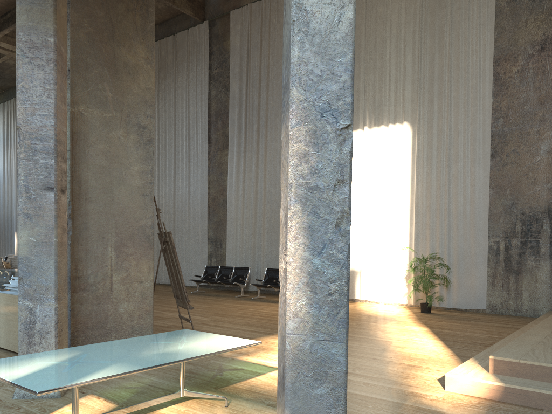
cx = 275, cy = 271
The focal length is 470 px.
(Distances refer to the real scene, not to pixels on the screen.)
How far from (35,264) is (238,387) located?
6.96ft

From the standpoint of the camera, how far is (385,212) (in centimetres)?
1177

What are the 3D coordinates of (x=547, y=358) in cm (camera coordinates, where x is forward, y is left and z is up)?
(447, -257, -83)

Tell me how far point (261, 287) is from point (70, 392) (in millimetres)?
8651

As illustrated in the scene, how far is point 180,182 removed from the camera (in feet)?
53.1

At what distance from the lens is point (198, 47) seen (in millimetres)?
15559

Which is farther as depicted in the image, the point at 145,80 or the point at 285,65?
the point at 145,80

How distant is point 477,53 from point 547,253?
4.55m

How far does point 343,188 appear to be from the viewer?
7.87ft

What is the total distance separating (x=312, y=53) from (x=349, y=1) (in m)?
0.32

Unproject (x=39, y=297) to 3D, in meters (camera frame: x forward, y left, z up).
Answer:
(4.09, 2.04, -0.23)

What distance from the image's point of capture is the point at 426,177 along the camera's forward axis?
36.3 ft

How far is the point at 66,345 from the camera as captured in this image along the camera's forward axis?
440 cm

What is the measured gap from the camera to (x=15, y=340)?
573 cm

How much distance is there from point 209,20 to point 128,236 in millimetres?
12390

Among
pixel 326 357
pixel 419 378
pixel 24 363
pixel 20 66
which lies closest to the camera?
pixel 326 357

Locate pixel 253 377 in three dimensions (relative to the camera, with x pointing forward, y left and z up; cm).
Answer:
(490, 24, -110)

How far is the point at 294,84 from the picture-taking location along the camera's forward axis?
7.67 ft

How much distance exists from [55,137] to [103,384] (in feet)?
7.55

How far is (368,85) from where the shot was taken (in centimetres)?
1185

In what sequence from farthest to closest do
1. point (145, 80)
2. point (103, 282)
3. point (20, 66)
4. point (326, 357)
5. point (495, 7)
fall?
point (495, 7) > point (145, 80) > point (103, 282) > point (20, 66) > point (326, 357)

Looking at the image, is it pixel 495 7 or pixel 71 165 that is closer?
pixel 71 165

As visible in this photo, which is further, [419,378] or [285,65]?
[419,378]
